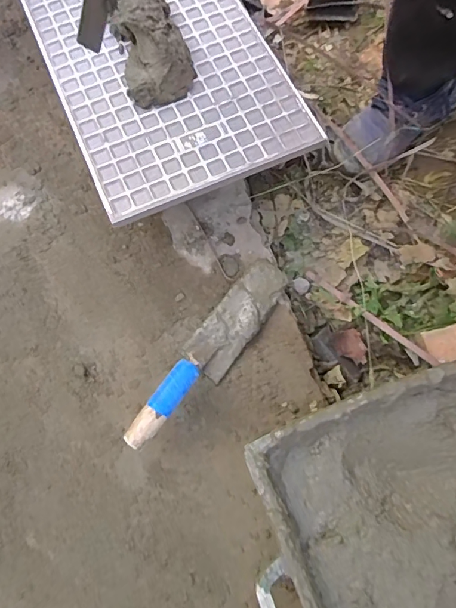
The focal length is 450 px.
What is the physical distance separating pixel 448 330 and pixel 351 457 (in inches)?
10.34

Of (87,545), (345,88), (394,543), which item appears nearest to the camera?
(394,543)

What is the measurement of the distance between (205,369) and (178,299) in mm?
106

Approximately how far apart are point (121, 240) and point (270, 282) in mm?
231

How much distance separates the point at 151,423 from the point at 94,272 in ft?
0.796

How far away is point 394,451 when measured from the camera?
543 mm

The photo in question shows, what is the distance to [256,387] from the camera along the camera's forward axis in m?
0.614

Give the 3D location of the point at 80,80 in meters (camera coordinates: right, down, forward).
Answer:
(-0.204, -0.310, 0.580)

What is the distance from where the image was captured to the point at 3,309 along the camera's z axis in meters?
0.628

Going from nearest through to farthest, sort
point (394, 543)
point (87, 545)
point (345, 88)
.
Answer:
1. point (394, 543)
2. point (87, 545)
3. point (345, 88)

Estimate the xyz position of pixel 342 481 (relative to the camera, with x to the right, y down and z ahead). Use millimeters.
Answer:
(122, 189, 515)

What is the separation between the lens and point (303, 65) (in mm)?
804

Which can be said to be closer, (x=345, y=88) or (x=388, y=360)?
(x=388, y=360)

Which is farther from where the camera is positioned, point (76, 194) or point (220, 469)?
point (76, 194)

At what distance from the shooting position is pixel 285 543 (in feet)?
1.516

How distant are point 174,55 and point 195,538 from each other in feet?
1.992

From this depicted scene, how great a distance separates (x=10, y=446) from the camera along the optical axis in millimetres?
588

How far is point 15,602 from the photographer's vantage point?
54.7 centimetres

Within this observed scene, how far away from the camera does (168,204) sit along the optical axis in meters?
0.546

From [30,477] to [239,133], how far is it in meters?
0.521

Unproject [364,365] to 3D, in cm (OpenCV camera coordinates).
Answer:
(19.3, 8.5, 66.7)

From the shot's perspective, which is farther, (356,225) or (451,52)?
(356,225)

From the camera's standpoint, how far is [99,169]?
546 mm
